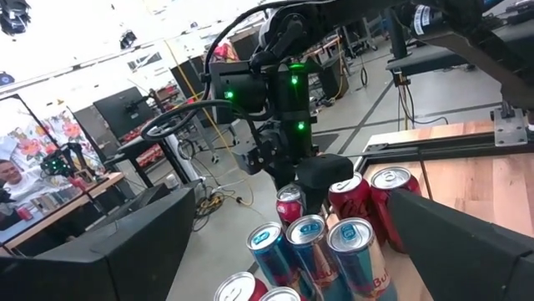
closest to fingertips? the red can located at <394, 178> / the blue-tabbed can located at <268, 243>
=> The blue-tabbed can
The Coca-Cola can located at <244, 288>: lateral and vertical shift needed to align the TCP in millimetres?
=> Left: 40mm, down: 200mm
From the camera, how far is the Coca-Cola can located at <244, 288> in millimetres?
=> 314mm
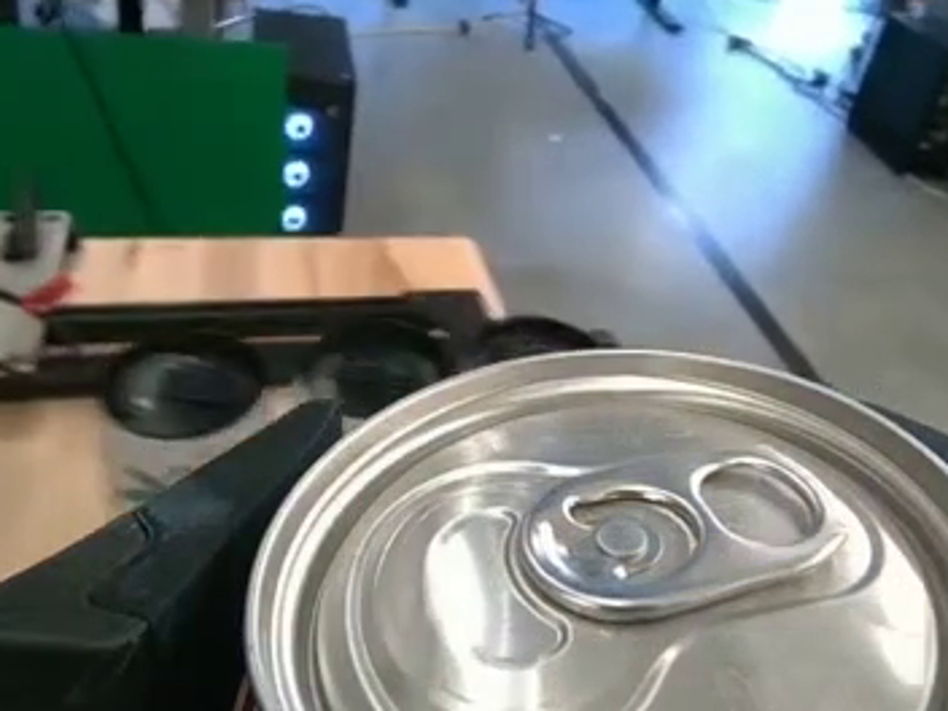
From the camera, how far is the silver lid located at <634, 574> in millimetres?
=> 63mm
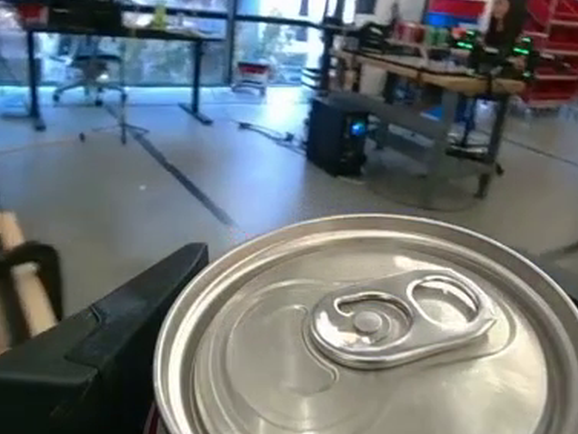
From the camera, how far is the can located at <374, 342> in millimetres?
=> 65mm
